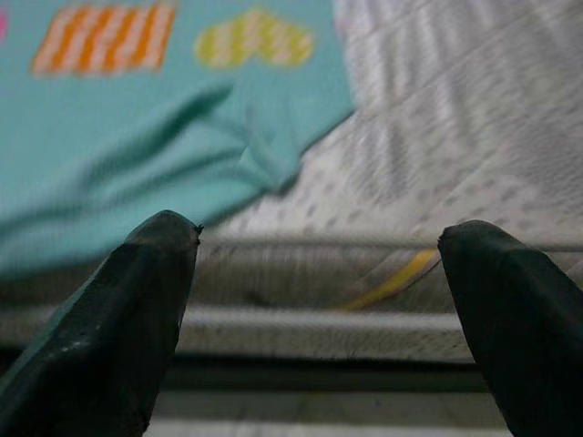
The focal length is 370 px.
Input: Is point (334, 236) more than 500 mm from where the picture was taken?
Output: nope
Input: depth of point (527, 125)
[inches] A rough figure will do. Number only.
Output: 13
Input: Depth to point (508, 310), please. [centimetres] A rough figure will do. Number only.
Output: 7
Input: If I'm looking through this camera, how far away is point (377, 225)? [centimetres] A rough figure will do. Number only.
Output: 27
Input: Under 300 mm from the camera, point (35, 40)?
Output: nope
